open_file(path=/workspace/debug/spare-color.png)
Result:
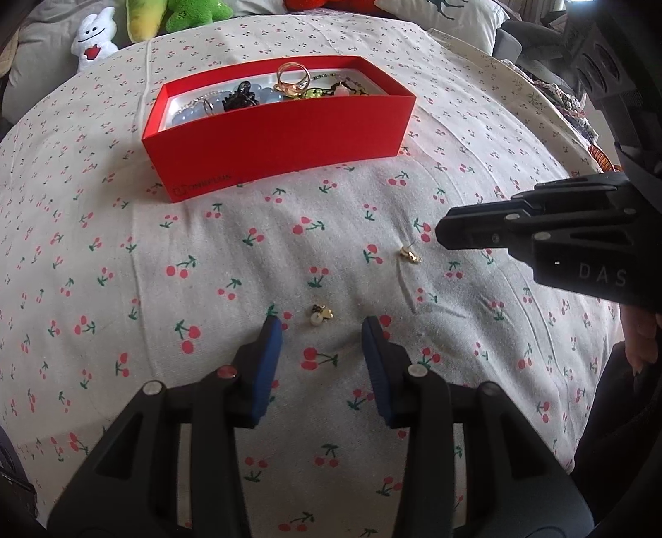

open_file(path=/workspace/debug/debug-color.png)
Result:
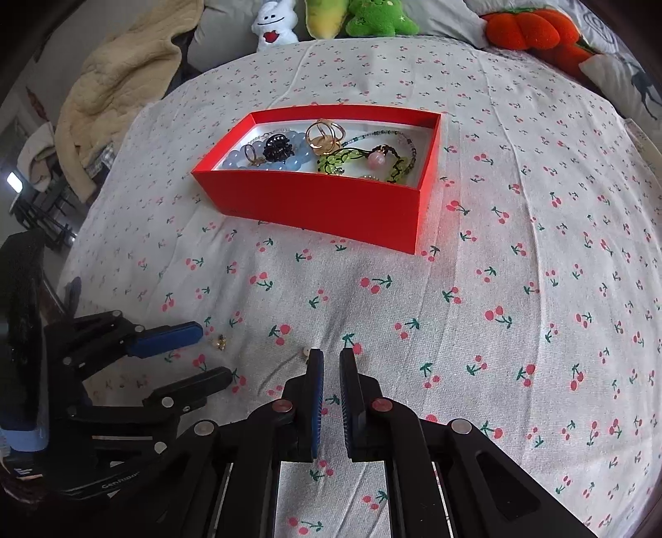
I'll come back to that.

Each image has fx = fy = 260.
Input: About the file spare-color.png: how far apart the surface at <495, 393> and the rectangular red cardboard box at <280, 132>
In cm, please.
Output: Best guess: 17 centimeters.
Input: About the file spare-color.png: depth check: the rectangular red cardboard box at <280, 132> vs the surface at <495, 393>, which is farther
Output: The rectangular red cardboard box at <280, 132>, I'd say.
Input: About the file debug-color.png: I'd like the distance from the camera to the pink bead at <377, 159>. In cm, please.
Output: Somewhere near 15 centimeters.
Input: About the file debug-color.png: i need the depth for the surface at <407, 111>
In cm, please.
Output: Looks like 15 centimeters.
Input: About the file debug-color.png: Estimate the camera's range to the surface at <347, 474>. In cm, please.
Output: 11 centimeters from the camera.
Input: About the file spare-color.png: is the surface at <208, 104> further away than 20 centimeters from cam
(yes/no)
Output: No
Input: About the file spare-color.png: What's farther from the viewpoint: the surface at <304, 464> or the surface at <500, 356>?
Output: I think the surface at <500, 356>.
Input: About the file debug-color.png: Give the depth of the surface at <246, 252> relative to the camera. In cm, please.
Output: It's roughly 19 centimeters from the lens.
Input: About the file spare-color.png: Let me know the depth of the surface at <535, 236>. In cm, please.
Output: Maybe 7 centimeters.
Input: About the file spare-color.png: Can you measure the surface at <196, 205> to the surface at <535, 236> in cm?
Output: Around 18 centimeters, point to point.
